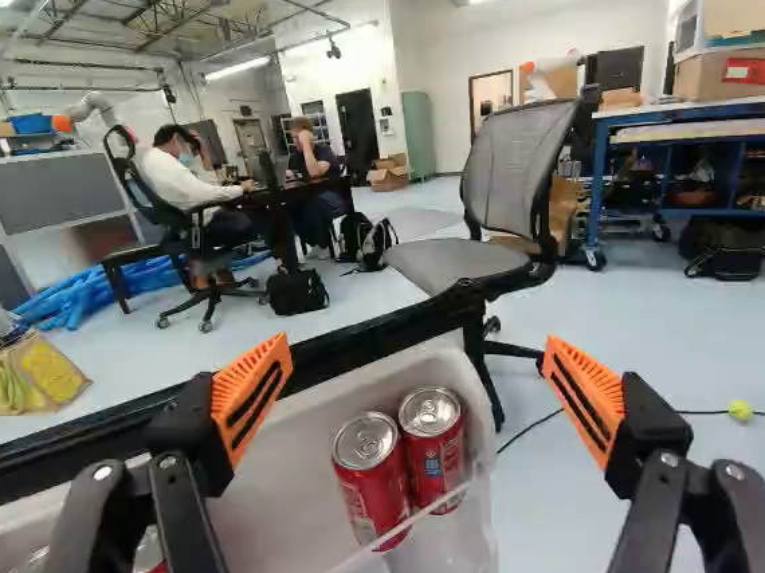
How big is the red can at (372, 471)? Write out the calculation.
Physical size ≈ 9.1 cm
Edges: (356, 418), (391, 529)
Size in pixels = √((391 − 356)² + (529 − 418)²) = 116 px
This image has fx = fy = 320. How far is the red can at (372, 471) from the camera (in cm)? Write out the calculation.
Depth = focal length × physical size / size in pixels = 320 × 9.1 / 116 = 25.1 cm
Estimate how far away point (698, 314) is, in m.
1.583
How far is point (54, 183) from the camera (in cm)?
247.5
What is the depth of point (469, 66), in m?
6.183
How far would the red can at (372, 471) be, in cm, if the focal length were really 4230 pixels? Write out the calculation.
Depth = focal length × physical size / size in pixels = 4230 × 9.1 / 116 = 331.8 cm
